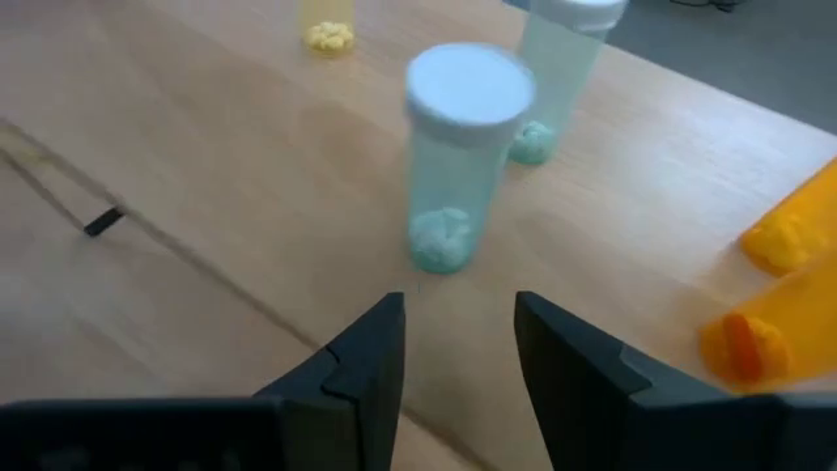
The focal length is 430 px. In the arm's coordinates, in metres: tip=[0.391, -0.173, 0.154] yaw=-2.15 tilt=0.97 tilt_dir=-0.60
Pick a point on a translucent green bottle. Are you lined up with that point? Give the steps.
Translucent green bottle: at (457, 156)
Where the gripper would land if lowered straight down: (461, 331)
Offset right in the picture: about -0.005 m
Offset up in the picture: about 0.018 m
Picture right, in the arm's axes = (cos(yaw), sin(yaw)) = (cos(-2.15), sin(-2.15)) = (-0.547, -0.837)
Picture up, in the arm's axes = (-sin(yaw), cos(yaw)) = (0.837, -0.547)
Move = offset right * picture right + offset up * picture up = -0.005 * (-0.547, -0.837) + 0.018 * (0.837, -0.547) = (0.018, -0.006) m
Target = tip + move = (0.391, -0.173) + (0.018, -0.006) = (0.409, -0.179) m
Distance to move = sqrt(0.018^2 + (-0.006)^2) = 0.019 m
Lined up (within 0.02 m)? 0.019 < 0.02, so yes
